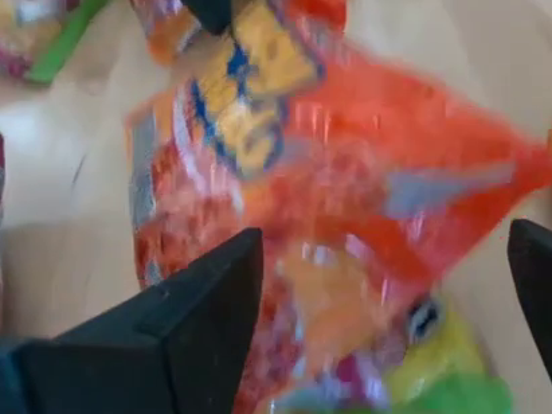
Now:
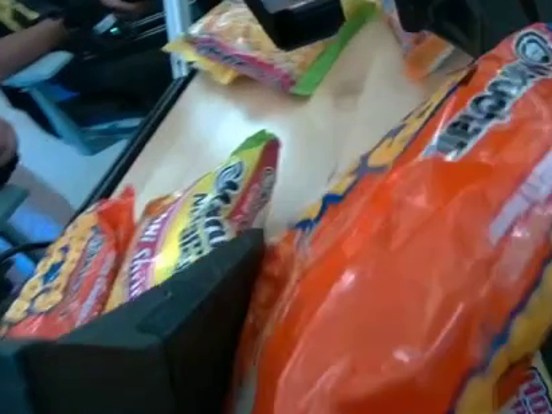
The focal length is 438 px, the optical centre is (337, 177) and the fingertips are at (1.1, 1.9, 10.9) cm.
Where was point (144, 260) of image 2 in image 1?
out of view
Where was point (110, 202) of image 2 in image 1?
out of view
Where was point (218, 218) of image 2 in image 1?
out of view
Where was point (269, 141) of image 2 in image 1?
out of view
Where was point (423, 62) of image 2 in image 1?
[170, 42]
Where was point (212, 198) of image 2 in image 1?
out of view
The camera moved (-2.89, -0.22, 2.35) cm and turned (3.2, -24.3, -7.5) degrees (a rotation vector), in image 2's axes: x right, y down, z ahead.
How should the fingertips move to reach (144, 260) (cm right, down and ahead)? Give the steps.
In image 1: out of view, so can't triangulate
Depth ≈ 21.7 cm
Right of the camera = (x − centre x) × depth ÷ focal length = (144 − 337) × 21.7 ÷ 438 = -9.6 cm
Down from the camera = (y − centre y) × depth ÷ focal length = (260 − 177) × 21.7 ÷ 438 = 4.1 cm
From the fingertips = (right, down, depth) − fingertips = (-9.6, 4.1, 21.7) − (1.1, 1.9, 10.9) = (-10.7, 2.2, 10.8) cm
Would closing now pinch that exact spot? no
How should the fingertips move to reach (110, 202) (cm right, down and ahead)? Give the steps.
In image 1: out of view, so can't triangulate
Depth ≈ 25.3 cm
Right of the camera = (x − centre x) × depth ÷ focal length = (110 − 337) × 25.3 ÷ 438 = -13.1 cm
Down from the camera = (y − centre y) × depth ÷ focal length = (202 − 177) × 25.3 ÷ 438 = 1.4 cm
From the fingertips = (right, down, depth) − fingertips = (-13.1, 1.4, 25.3) − (1.1, 1.9, 10.9) = (-14.2, -0.5, 14.4) cm
Would closing now pinch that exact spot? no
